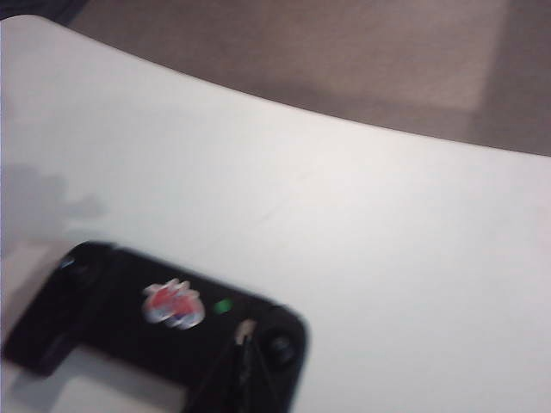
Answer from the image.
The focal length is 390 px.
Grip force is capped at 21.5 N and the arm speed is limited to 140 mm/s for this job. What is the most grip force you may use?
21.5 N
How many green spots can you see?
One
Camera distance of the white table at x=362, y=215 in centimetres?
Depth: 36.0 centimetres.
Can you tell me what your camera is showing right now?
A blurry view of a white tabletop with a black, bracket-shaped object bearing a red and white sticker and a green spot, and a brownish floor beyond the table edge.
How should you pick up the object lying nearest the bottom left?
Gently, gripping it by an arm
